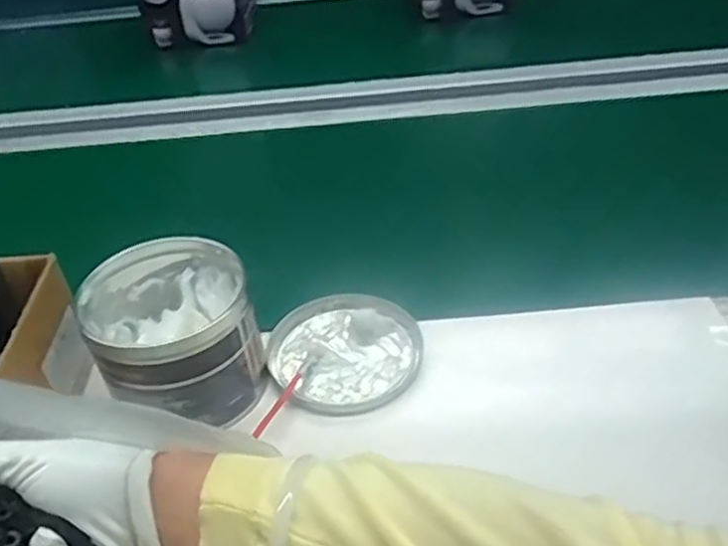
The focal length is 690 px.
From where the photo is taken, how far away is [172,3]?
1123mm

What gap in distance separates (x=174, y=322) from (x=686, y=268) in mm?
1103

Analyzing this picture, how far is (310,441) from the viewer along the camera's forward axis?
53.1 cm

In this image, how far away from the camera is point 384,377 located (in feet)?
1.848

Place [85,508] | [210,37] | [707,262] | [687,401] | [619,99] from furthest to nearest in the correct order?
[707,262], [210,37], [619,99], [687,401], [85,508]

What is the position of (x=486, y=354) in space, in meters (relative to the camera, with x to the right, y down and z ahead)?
(0.103, 0.070, 0.580)

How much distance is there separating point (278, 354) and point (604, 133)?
69.3cm

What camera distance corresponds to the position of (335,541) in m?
0.285

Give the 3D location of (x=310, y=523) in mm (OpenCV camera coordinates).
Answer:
(-23, 111, 293)

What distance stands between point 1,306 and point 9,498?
0.629ft

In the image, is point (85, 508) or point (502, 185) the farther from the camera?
point (502, 185)

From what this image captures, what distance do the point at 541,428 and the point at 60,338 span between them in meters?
0.389

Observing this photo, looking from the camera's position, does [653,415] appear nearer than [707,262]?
Yes

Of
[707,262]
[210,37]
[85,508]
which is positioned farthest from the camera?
[707,262]

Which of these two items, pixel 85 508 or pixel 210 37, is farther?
pixel 210 37

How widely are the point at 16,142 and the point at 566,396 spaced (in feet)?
2.574

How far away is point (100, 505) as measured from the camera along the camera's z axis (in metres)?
0.320

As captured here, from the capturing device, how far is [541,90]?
982 millimetres

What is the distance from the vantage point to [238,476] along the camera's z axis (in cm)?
31.7

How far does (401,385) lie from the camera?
55.9 cm

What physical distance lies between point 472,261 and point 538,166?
0.324 metres

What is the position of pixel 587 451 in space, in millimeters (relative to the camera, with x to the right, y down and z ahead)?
(176, 142, 539)

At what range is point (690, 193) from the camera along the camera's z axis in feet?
3.927
